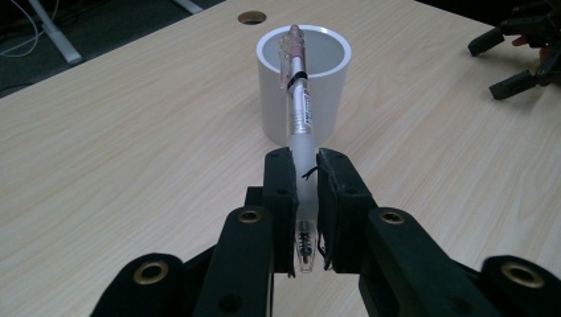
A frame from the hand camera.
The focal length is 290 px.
<question>Depth check: is the point at <279, 172> in front of the white cup at <326, 101> from the camera's point of view? Return a boolean.</question>
<answer>true</answer>
<question>Is the point at <385, 53> at a shallower depth than the point at <455, 281>? Return a boolean.</question>
<answer>false</answer>
<question>What depth would a depth sensor at the camera report for the point at <69, 204>?</question>
<answer>around 0.270 m</answer>
<question>Work out how far the point at <514, 250> is from the camera's viewpoint.</question>
<answer>around 0.241 m</answer>
<question>Tell me the distance from the viewpoint to the point at <121, 245>.</question>
<answer>around 0.245 m</answer>
<question>Can you tell how far the point at <357, 155> is from the camera?</question>
<answer>around 0.305 m</answer>
<question>How far apart are the white cup at <326, 101> and the point at <121, 245> in real space, point to point?</question>
<answer>around 0.220 m</answer>
<question>How much distance lies between the point at <514, 250> and the point at <455, 281>, point to point?</question>
<answer>around 0.258 m</answer>
